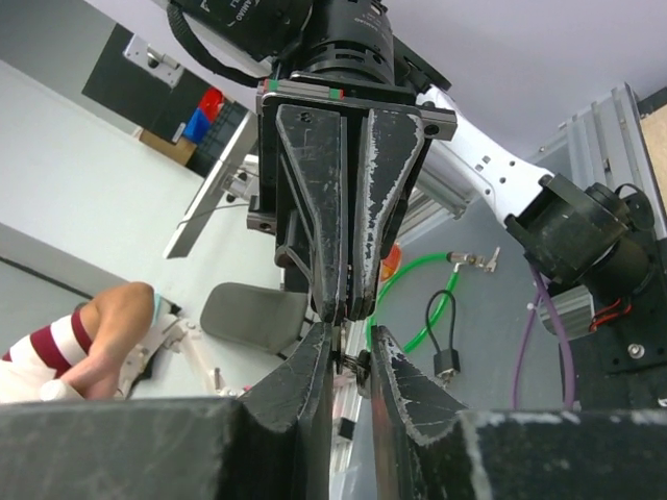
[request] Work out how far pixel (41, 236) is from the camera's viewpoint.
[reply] 93.9 inches, roughly.
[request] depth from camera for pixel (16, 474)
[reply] I'd estimate 1.2 inches.
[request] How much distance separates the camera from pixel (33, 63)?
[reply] 105.2 inches.
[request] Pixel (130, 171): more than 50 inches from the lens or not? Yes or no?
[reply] Yes
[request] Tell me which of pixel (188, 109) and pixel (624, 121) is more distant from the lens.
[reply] pixel (188, 109)
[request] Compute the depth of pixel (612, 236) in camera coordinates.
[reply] Its depth is about 13.9 inches.
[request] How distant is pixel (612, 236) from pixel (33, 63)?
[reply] My estimate is 125.8 inches.
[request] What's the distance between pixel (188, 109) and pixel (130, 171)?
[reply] It comes to 71.8 inches.
